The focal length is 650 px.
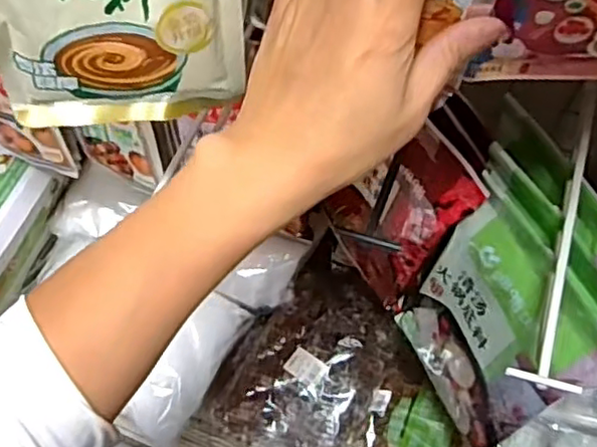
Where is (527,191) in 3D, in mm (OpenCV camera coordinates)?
(160, -23, 468)

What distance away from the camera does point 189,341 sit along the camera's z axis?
0.70m

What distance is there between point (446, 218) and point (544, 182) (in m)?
0.07

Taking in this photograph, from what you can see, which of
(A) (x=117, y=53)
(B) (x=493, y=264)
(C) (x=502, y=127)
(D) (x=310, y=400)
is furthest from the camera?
(D) (x=310, y=400)

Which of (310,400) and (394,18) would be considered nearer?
(394,18)

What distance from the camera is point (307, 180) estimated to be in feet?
0.97

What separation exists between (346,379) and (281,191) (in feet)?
1.46

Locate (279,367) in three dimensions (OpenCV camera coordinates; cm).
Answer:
(-2.0, 15.3, 69.8)

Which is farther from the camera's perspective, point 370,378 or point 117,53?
point 370,378

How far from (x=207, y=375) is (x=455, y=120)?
36.4 cm

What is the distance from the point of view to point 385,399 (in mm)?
722

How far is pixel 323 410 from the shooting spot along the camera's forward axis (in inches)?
26.53

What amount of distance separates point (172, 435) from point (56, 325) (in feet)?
1.32

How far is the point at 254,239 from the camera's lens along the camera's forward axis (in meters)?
0.30

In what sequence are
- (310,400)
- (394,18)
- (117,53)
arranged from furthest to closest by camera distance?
(310,400)
(117,53)
(394,18)

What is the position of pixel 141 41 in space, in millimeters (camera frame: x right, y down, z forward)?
(-75, -87, 306)

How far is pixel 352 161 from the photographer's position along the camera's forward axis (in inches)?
11.81

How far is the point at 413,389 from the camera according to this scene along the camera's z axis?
72.3cm

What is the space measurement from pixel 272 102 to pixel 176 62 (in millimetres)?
58

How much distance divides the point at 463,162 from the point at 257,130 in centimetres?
23.7

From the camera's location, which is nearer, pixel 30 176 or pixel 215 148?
pixel 215 148

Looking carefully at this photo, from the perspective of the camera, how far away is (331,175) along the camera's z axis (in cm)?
29.9

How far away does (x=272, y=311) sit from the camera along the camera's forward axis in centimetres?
73.2
